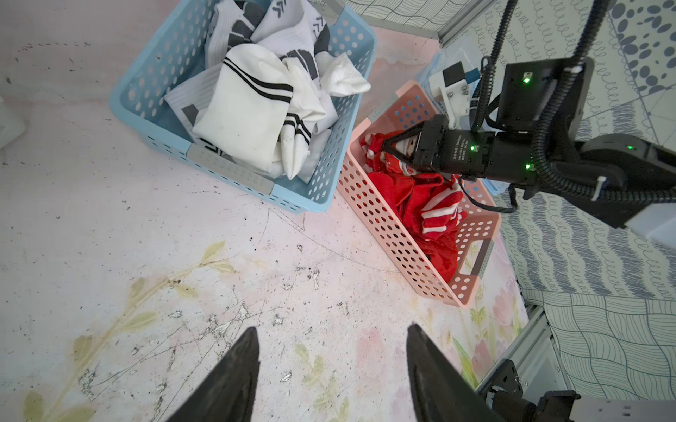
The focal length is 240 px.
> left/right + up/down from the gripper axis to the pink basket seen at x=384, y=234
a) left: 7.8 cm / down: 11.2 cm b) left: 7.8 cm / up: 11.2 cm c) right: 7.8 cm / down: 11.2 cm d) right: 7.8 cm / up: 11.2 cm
c
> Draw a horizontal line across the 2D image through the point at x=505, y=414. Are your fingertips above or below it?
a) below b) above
b
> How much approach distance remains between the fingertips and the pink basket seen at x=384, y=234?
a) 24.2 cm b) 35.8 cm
a
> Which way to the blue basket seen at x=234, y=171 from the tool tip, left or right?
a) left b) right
a
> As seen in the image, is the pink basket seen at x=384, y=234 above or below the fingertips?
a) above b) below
a
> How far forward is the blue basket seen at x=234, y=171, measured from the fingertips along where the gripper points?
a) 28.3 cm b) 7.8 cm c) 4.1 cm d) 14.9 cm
d
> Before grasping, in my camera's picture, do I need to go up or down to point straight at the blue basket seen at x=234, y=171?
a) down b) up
b
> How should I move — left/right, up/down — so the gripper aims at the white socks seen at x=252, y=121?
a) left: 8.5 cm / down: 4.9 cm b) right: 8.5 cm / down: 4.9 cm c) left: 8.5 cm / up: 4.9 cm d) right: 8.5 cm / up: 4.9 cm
c
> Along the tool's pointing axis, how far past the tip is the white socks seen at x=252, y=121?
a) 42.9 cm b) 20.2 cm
b
